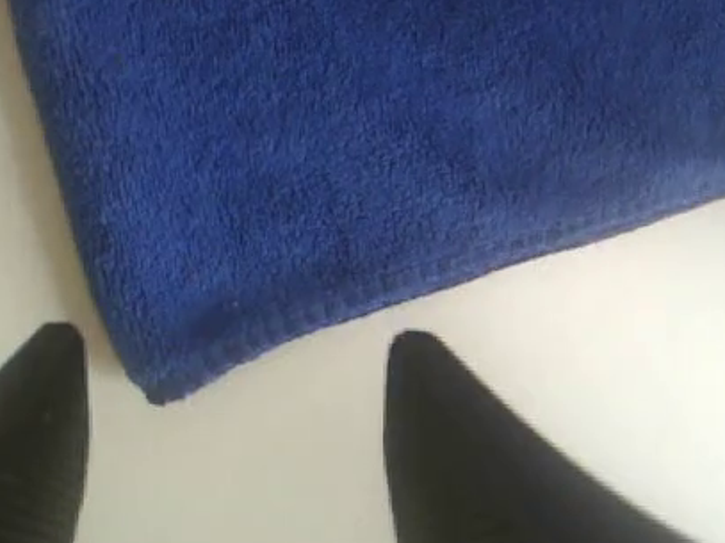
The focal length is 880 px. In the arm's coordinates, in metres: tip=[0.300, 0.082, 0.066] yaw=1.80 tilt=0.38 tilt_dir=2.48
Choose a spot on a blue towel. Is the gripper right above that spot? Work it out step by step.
Blue towel: pixel (374, 38)
Going straight down, the gripper lands at: (148, 292)
Error right in the picture: about 0.046 m
Error up in the picture: about 0.050 m
Picture right, in the arm's axes = (cos(yaw), sin(yaw)) = (cos(1.80), sin(1.80)) = (-0.227, 0.974)
Picture up, in the arm's axes = (-sin(yaw), cos(yaw)) = (-0.974, -0.227)
Move = error right * picture right + error up * picture up = 0.046 * (-0.227, 0.974) + 0.050 * (-0.974, -0.227) = (-0.059, 0.033) m
Goal = tip + move = (0.300, 0.082) + (-0.059, 0.033) = (0.241, 0.115) m
Length of the move = sqrt((-0.059)^2 + 0.033^2) = 0.068 m
Lined up (within 0.02 m)? 0.068 >= 0.02, so no
